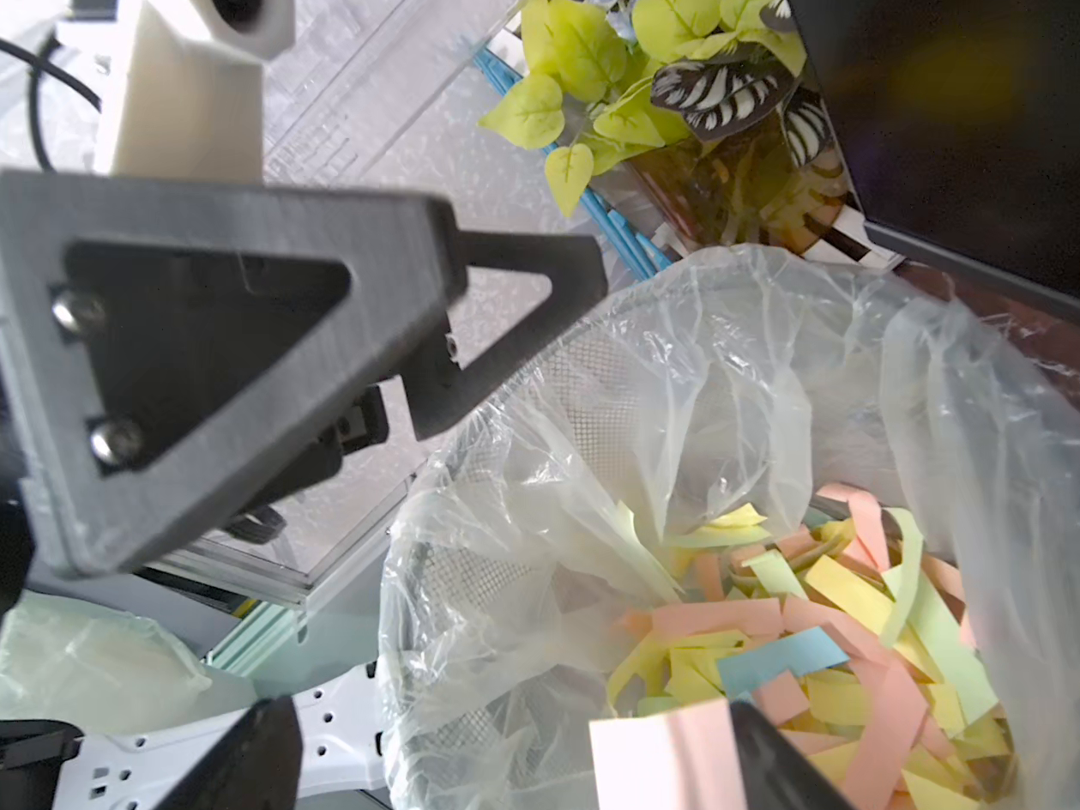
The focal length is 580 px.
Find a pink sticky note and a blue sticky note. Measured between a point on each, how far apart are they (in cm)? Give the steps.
Pink sticky note: at (690, 765), depth ≈ 9.6 cm
Blue sticky note: at (799, 655), depth ≈ 32.2 cm
Offset across the image ≈ 15.7 cm
Depth offset = 32.2 - 9.6 = 22.6 cm
Distance = √(offset across the image² + depth offset²) = √(15.7² + 22.6²) = 27.5 cm
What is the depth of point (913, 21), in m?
0.17
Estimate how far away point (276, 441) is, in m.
0.09
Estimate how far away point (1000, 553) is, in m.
0.17
